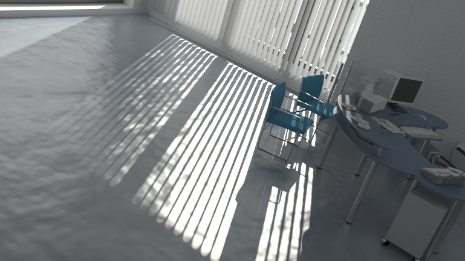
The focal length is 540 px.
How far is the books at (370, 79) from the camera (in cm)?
733.7
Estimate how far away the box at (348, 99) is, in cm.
757.2
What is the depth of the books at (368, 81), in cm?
734.6
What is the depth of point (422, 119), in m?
6.309
